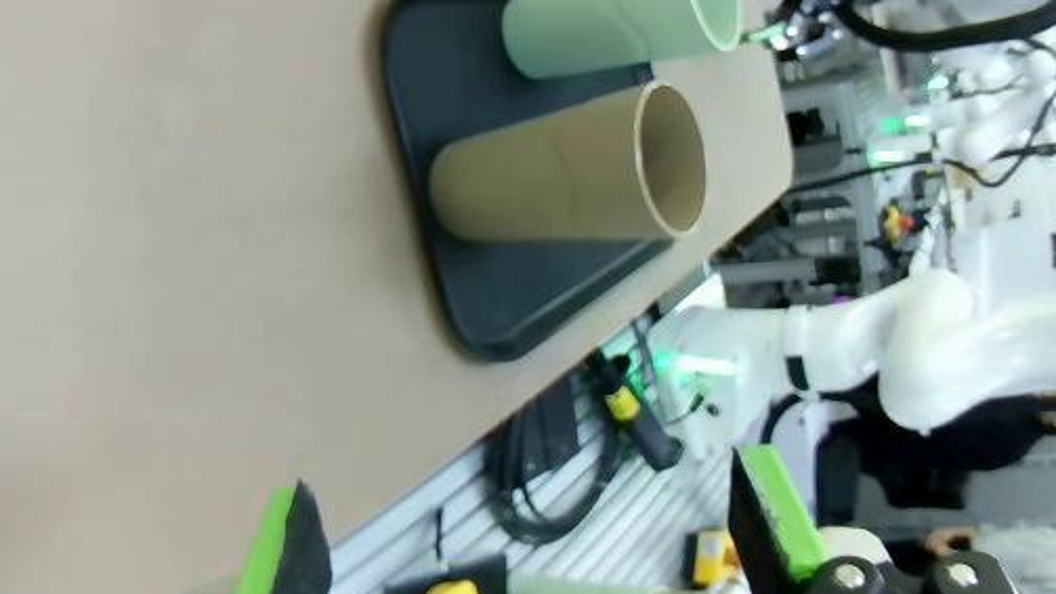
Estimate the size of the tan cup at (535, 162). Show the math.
Real size ~ 16.7 cm
Endpoints: (432, 164), (703, 159)
Size in pixels = sqrt((703 - 432)**2 + (164 - 159)**2) = 271 px
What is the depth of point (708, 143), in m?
0.822
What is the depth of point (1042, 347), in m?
0.676
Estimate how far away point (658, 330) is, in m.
0.984
